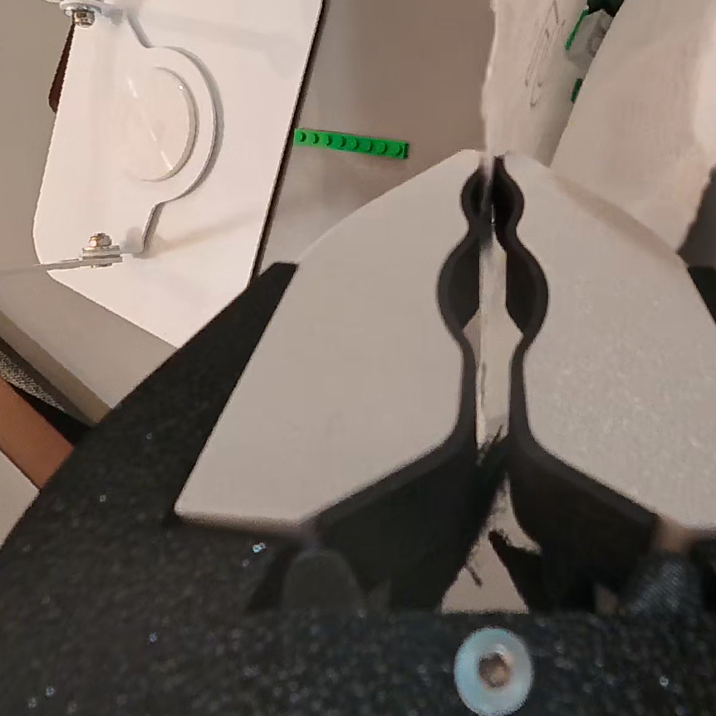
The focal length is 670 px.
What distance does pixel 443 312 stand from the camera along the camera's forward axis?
8.8 cm

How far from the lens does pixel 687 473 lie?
6.7 cm

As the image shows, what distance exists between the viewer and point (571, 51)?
151 mm

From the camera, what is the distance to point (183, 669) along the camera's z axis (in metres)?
0.059

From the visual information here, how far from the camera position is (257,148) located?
1.146 feet

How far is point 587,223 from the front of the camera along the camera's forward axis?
98 mm

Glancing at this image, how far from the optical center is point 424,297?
0.298 feet

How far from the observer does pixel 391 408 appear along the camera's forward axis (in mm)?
78

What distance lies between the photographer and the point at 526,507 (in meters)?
0.078
